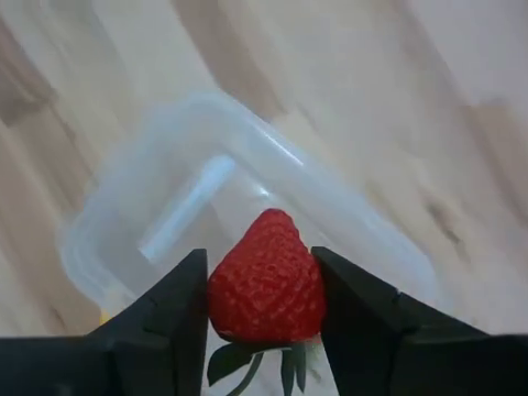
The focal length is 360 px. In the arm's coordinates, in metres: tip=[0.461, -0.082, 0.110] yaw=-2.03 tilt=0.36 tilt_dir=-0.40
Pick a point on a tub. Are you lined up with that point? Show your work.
Tub: pixel (201, 198)
Spot straight below the gripper: (260, 260)
Offset right in the picture ~ -0.029 m
Offset up in the picture ~ 0.019 m
Picture right, in the arm's axes = (cos(yaw), sin(yaw)) = (cos(-2.03), sin(-2.03)) = (-0.443, -0.896)
Picture up, in the arm's axes = (-sin(yaw), cos(yaw)) = (0.896, -0.443)
Move = offset right * picture right + offset up * picture up = -0.029 * (-0.443, -0.896) + 0.019 * (0.896, -0.443) = (0.030, 0.018) m
Target = tip + move = (0.461, -0.082) + (0.030, 0.018) = (0.491, -0.064) m
Distance to move = sqrt(0.030**2 + 0.018**2) = 0.035 m
Lined up (within 0.02 m)? 0.035 >= 0.02, so no
